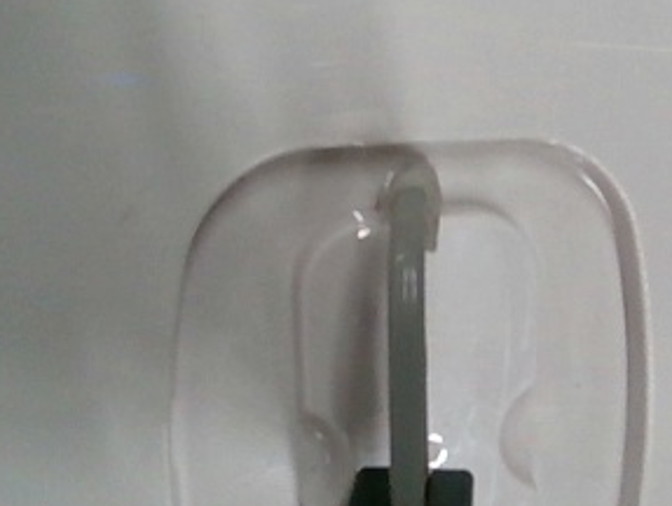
estimated depth of the grey handle at [413, 319] - 159 mm
the surface at [76, 345] range from camera - 173 mm
the surface at [439, 62] camera distance - 173 mm
depth reading for the surface at [577, 465] - 194 mm
depth of the surface at [406, 317] - 160 mm
the surface at [296, 242] z distance from camera - 174 mm
spatial distance the surface at [359, 446] to the grey handle at [413, 319] - 36 mm
Euclidean the surface at [76, 345]–the surface at [577, 465] - 105 mm
